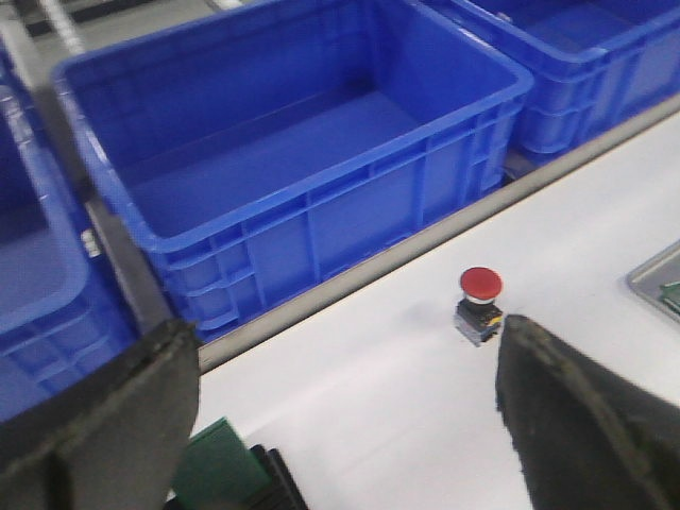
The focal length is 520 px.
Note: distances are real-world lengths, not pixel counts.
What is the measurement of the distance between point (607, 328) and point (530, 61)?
0.994ft

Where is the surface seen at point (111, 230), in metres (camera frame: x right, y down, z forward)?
(-0.269, -0.002, 0.613)

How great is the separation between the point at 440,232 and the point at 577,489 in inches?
21.37

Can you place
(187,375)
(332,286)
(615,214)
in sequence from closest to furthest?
(187,375) < (332,286) < (615,214)

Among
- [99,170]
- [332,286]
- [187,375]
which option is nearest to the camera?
[187,375]

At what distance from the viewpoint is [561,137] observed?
0.660 metres

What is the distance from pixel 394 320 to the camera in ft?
1.818

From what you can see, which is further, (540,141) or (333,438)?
(540,141)

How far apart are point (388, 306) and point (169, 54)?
39.3cm

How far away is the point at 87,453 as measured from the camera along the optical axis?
71 millimetres

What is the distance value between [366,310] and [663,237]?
351 mm

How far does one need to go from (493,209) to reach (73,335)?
0.479 meters

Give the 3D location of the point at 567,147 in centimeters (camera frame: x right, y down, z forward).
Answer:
(29.7, -11.0, 68.7)

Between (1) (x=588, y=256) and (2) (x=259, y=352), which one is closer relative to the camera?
(2) (x=259, y=352)

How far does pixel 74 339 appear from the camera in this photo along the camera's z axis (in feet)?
1.378

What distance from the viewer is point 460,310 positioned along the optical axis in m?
0.510

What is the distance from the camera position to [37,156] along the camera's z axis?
476mm

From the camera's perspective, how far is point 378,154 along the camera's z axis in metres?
0.474

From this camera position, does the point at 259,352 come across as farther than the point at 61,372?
Yes

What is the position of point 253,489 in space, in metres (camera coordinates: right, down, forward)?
(-0.067, 0.199, 0.405)

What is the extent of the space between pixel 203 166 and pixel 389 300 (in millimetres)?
311

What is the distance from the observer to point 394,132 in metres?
0.736

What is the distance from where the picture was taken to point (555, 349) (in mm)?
93
